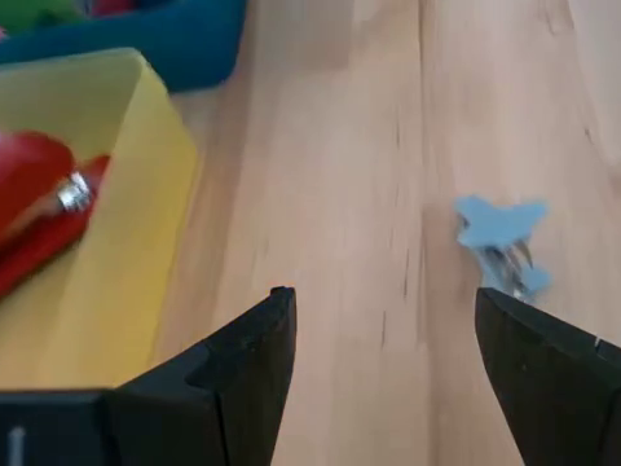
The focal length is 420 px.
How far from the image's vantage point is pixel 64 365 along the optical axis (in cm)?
17.4

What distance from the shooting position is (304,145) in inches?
10.13

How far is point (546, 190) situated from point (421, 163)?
66mm

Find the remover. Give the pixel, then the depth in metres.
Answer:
[505, 244], 0.152 metres

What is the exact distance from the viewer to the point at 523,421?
0.078 m

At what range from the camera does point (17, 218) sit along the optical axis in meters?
0.246

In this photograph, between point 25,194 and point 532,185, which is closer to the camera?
point 532,185

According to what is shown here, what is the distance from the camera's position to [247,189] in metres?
0.255

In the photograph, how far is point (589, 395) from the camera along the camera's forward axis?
59 millimetres

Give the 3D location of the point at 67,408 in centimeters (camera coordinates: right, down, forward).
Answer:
(-2.0, 1.4, 3.6)

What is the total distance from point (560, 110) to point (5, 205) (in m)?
0.304

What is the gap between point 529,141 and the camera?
215mm

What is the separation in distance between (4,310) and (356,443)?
22.6 centimetres

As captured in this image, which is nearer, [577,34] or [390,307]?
[390,307]

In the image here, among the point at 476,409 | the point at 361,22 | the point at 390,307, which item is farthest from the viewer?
the point at 361,22

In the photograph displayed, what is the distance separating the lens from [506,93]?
0.759 feet

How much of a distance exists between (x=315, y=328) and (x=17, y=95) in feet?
0.746

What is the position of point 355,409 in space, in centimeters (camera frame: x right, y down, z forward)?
(2.0, 8.0, 18.6)
